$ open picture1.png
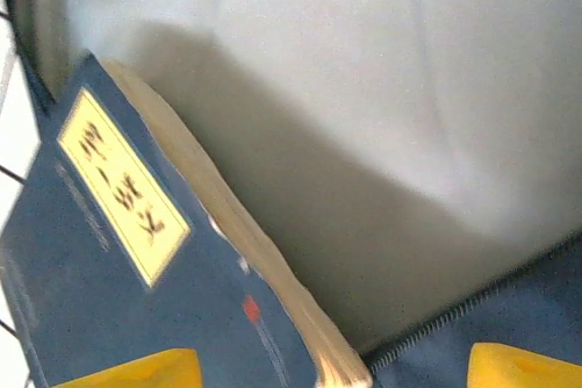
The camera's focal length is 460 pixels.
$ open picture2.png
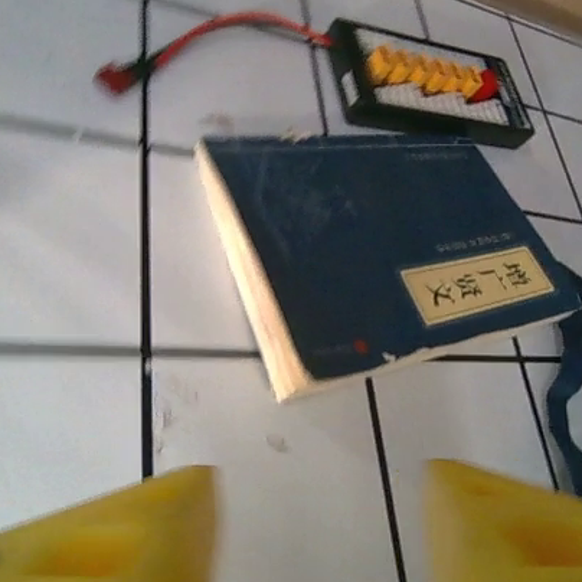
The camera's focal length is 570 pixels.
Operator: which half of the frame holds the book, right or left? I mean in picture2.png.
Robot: right
